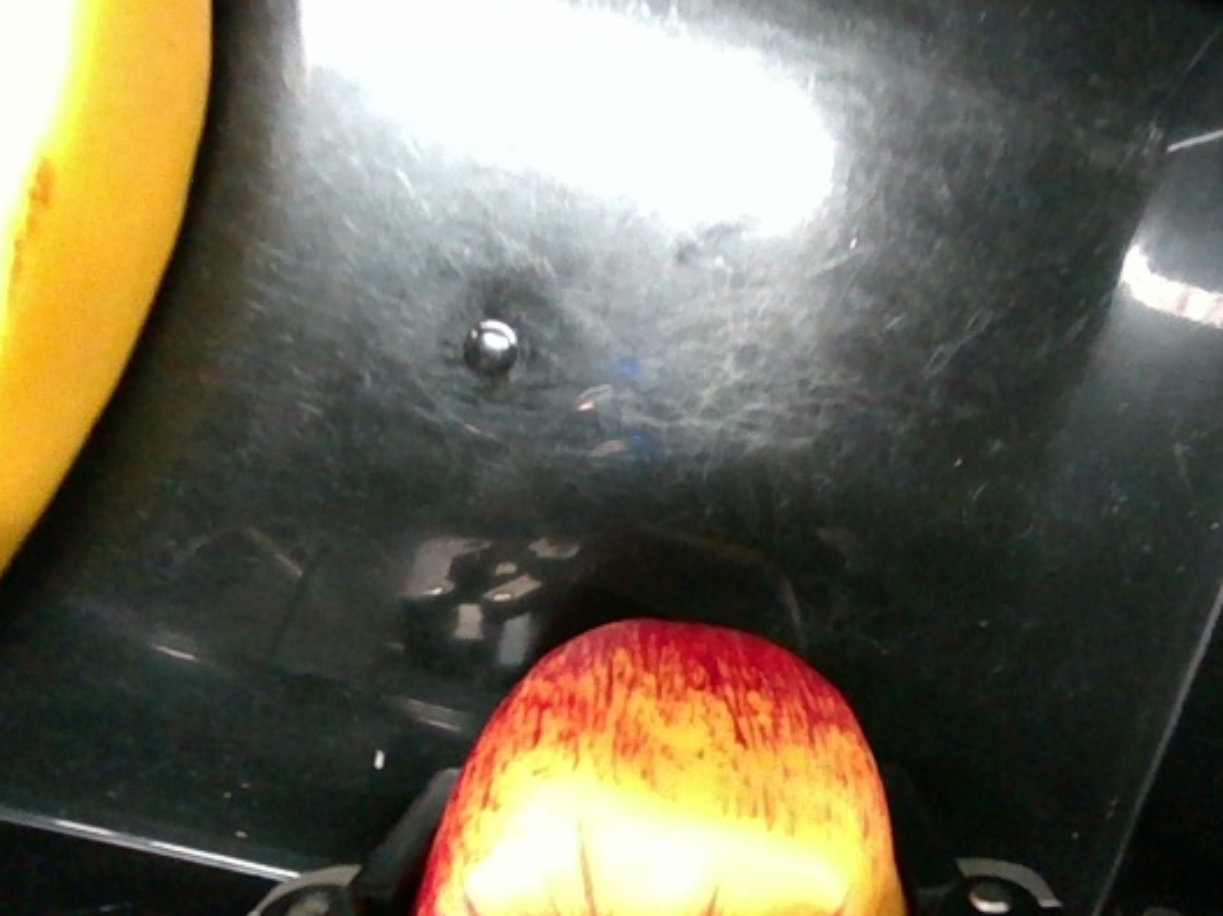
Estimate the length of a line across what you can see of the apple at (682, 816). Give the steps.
True size ≈ 5.5 cm
Opposite edges: (443, 816), (888, 816)
Size in pixels = 888 - 443 = 445 px
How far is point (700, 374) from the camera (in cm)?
16.2
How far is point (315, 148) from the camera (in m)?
0.151
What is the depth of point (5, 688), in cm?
16.0
